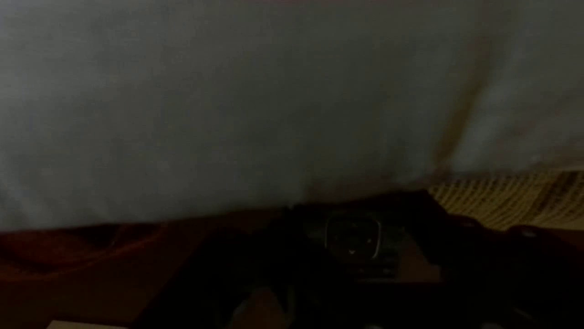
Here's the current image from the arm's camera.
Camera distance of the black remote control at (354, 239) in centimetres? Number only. 15.1
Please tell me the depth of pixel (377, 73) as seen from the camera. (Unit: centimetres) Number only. 7.9
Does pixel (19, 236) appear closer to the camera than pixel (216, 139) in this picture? No.
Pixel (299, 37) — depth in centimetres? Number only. 7.6
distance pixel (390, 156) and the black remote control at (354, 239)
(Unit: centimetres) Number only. 7.0
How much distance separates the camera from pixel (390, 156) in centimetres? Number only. 9.1
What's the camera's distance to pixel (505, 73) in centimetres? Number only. 8.0
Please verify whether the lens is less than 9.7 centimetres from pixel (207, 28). Yes.
